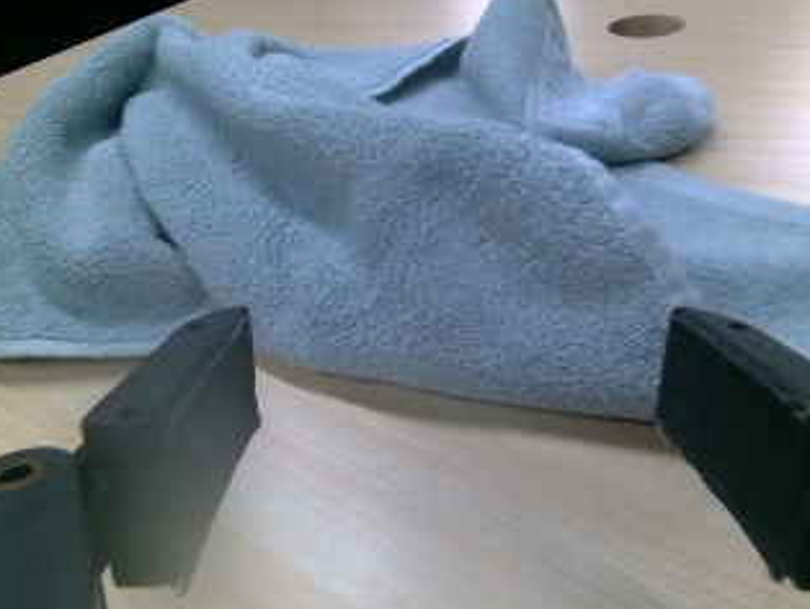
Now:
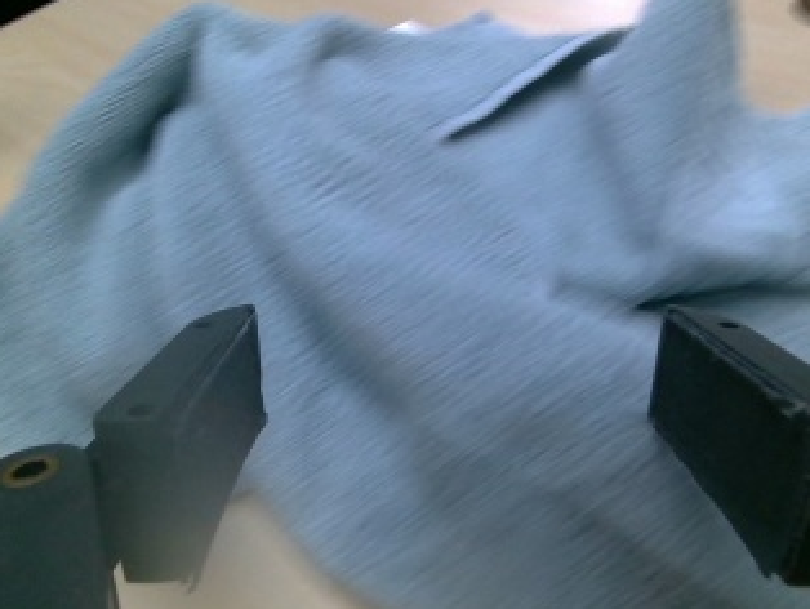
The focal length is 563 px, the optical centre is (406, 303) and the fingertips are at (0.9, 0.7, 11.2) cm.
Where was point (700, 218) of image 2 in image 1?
[549, 111]
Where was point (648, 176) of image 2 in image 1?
[508, 87]
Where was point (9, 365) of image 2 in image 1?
out of view
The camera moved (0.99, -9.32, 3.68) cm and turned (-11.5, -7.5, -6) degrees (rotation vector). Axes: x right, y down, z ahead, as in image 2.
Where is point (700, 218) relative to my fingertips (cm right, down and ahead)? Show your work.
Same point in image 1: (549, 111)
Lens distortion: small
Without the rotation = (549, 111) rotated by (11.5, 7.5, 6) degrees = (678, -16)
Parallax in y = -16 - 218 = -234 px
Pixels from centre = -16 - 303 = -319 px
Depth = (focal length * move down - pixels from centre * move ahead) / parallax = (563 * (-9.32) - (-319) * 3.68) / (-234) = (-5247.16 - (-1173.92)) / (-234) = -4073.24 / (-234) = 17.4 cm
Right of the camera = (x - centre x) * depth / focal length = (700 - 406) * 17.4 / 563 = 9.1 cm
Down from the camera = (y - centre y) * depth / focal length = (218 - 303) * 17.4 / 563 = -2.6 cm
Offset = (right, down, depth) - fingertips = (9.1, -2.6, 17.4) - (0.9, 0.7, 11.2) = (8.2, -3.3, 6.2) cm
Is that point where the fingertips would close? no
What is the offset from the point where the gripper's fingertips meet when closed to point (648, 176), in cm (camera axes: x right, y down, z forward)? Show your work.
Same point in image 1: (508, 87)
Lens distortion: small
Without the rotation = (508, 87) rotated by (11.5, 7.5, 6) degrees = (634, -49)
Parallax in y = -49 - 176 = -225 px
Pixels from centre = -49 - 303 = -352 px
Depth = (focal length * move down - pixels from centre * move ahead) / parallax = (563 * (-9.32) - (-352) * 3.68) / (-225) = (-5247.16 - (-1295.36)) / (-225) = -3951.8 / (-225) = 17.6 cm
Right of the camera = (x - centre x) * depth / focal length = (648 - 406) * 17.6 / 563 = 7.6 cm
Down from the camera = (y - centre y) * depth / focal length = (176 - 303) * 17.6 / 563 = -4.0 cm
Offset = (right, down, depth) - fingertips = (7.6, -4.0, 17.6) - (0.9, 0.7, 11.2) = (6.7, -4.7, 6.4) cm
Is that point where the fingertips would close? no
